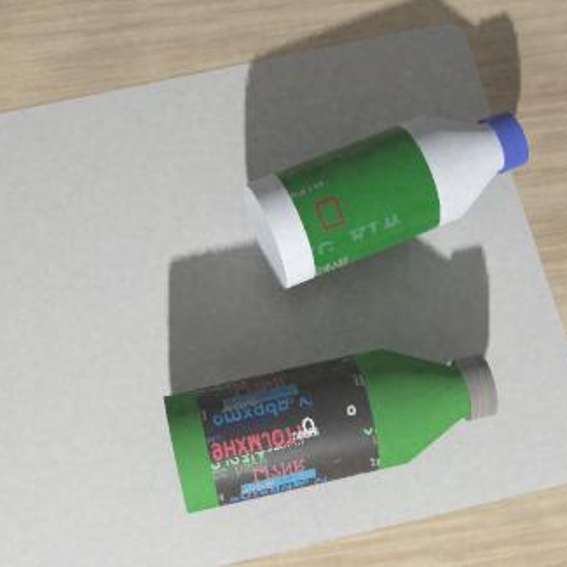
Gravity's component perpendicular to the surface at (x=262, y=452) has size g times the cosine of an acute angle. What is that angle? 25°
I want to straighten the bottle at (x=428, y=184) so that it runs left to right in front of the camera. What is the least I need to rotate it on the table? 24°
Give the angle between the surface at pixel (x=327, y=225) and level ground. 31°
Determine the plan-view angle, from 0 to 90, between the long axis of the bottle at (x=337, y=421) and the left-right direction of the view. 13°
